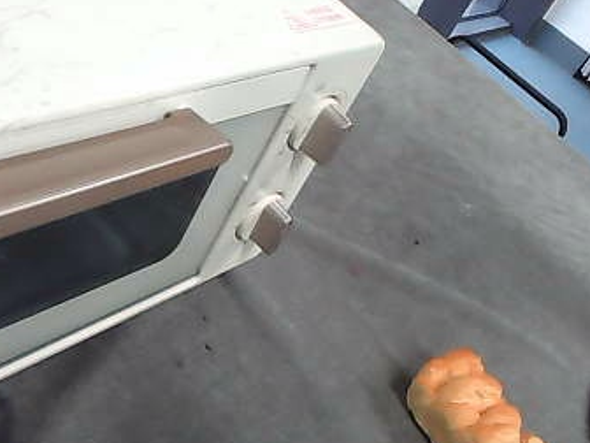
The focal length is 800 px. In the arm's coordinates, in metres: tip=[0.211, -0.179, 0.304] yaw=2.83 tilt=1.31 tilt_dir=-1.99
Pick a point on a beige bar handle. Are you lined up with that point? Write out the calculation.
Beige bar handle: at (43, 185)
Spot straight below the gripper: below the image
Gap right in the image ≈ -0.061 m
Gap up in the image ≈ 0.132 m
Image right, in the arm's axes = (cos(yaw), sin(yaw)) = (cos(2.83), sin(2.83)) = (-0.952, 0.307)
Image up, in the arm's axes = (-sin(yaw), cos(yaw)) = (-0.307, -0.952)
Move = gap right · image right + gap up · image up = -0.061 · (-0.952, 0.307) + 0.132 · (-0.307, -0.952) = (0.018, -0.144) m
Target = tip + move = (0.211, -0.179) + (0.018, -0.144) = (0.229, -0.323) m
Length of the move = √(0.018² + (-0.144)²) = 0.145 m
Lined up (within 0.02 m)? 0.145 ≥ 0.02, so no
